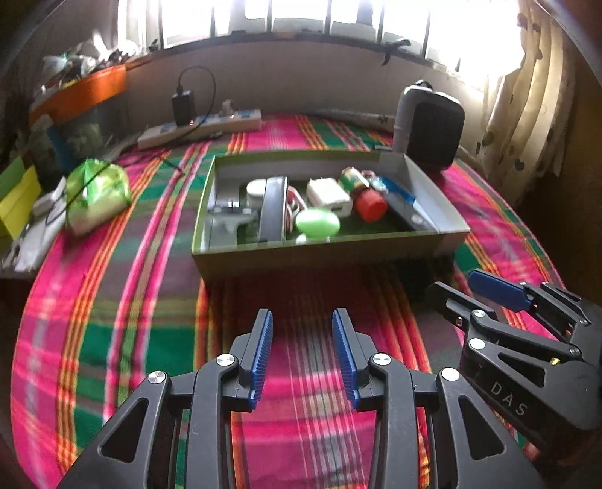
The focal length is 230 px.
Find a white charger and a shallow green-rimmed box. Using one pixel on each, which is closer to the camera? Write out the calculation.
White charger: pixel (328, 195), depth: about 21.2 cm
Shallow green-rimmed box: pixel (323, 256), depth: about 16.4 cm
Comparison: 16.4 < 21.2
Answer: shallow green-rimmed box
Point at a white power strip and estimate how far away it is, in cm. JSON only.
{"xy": [203, 127], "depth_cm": 35.7}
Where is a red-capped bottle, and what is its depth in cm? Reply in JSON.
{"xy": [367, 199], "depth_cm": 20.3}
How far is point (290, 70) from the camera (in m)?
0.425
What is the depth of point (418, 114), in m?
0.252
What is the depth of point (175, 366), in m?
0.124
